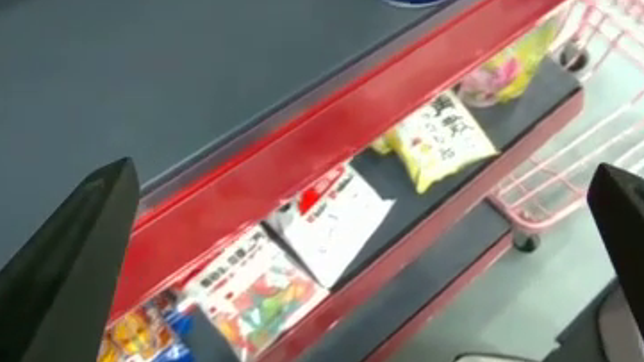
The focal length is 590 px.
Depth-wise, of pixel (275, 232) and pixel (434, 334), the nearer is pixel (275, 232).
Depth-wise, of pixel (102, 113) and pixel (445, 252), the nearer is pixel (102, 113).
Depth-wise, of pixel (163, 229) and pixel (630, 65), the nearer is pixel (163, 229).
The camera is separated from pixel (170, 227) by 26.1 cm.
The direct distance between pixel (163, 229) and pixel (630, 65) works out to 159.7 cm.
